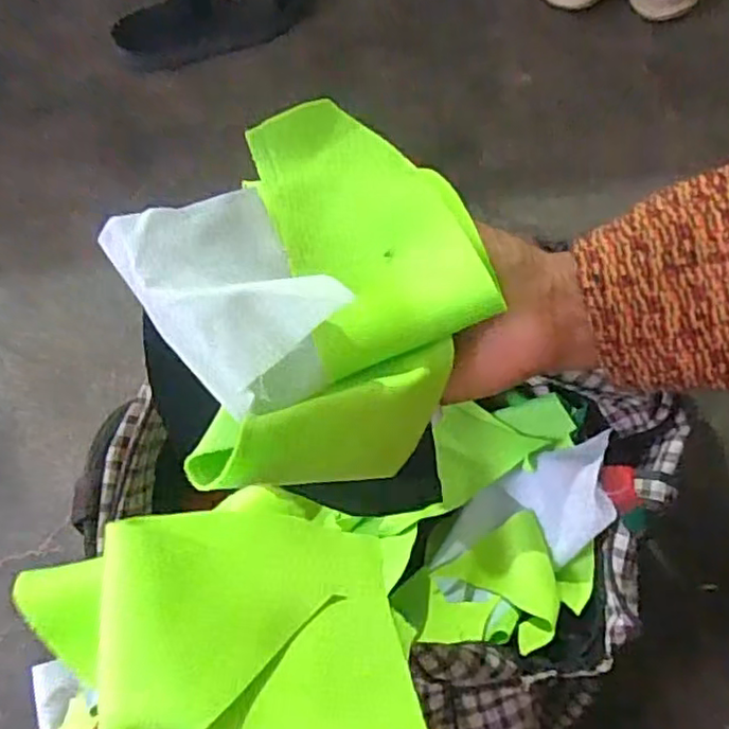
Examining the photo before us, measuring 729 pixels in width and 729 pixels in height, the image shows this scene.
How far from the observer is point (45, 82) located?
0.943 metres

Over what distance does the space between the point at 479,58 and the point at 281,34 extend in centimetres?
26.9

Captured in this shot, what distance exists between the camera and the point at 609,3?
92.7cm

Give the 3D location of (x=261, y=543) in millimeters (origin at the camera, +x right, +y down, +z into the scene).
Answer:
(-37, 64, 248)

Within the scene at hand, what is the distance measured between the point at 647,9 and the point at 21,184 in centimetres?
85.5

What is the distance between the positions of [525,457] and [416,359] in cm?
35.6

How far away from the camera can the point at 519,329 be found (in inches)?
12.39

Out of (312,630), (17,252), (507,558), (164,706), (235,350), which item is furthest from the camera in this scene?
(17,252)

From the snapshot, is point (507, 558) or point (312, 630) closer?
point (312, 630)

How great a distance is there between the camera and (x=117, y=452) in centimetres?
53.4

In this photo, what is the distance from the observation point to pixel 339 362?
1.039 ft

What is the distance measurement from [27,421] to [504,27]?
2.597 feet

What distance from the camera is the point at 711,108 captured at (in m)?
0.909

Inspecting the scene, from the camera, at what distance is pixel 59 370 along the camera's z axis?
786 mm

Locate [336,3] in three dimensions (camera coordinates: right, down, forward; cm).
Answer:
(-3.8, -49.4, 94.6)

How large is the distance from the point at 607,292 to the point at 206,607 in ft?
0.696

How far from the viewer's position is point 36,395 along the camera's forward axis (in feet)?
2.539

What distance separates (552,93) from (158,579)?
0.883 m

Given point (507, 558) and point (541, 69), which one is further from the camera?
point (541, 69)

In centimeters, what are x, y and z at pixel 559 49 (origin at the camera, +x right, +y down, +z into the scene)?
(26.4, -42.6, 93.2)

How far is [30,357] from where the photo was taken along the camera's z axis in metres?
0.790

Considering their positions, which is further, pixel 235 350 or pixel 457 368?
pixel 457 368

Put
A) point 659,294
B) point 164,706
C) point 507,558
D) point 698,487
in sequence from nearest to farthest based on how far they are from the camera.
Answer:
point 164,706
point 659,294
point 507,558
point 698,487
